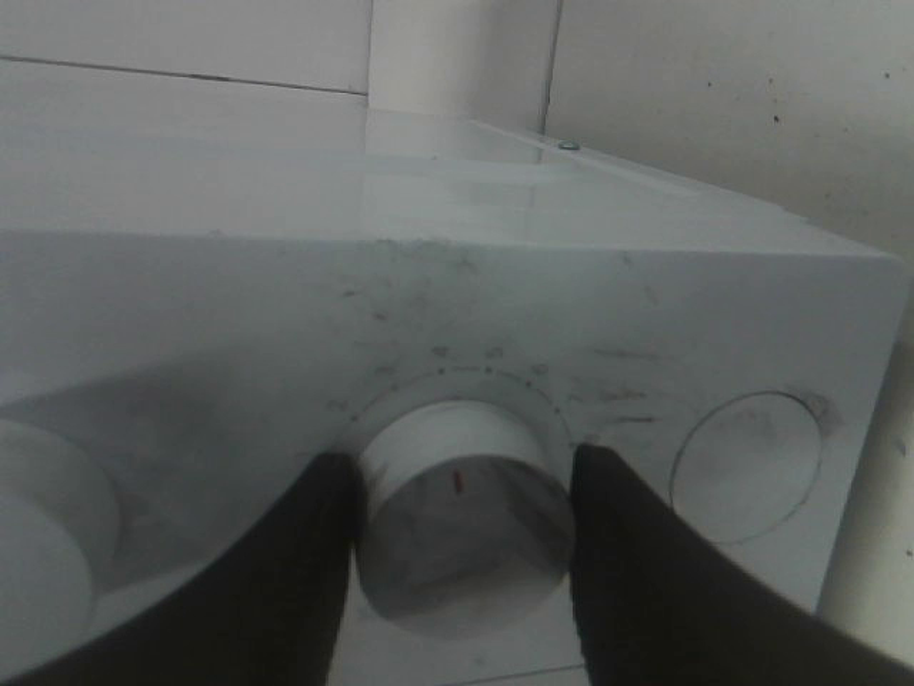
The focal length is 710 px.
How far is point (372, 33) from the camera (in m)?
0.833
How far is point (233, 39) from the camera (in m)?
0.759
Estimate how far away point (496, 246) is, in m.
0.120
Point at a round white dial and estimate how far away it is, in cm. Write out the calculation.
Position in the image: (463, 520)
Endpoints: (464, 400), (464, 636)
Size in the image = 636 - 400 = 236 px
Actual size: about 3.8 cm
Depth = focal length * actual size / size in the image = 710 * 3.8 / 236 = 11.4 cm
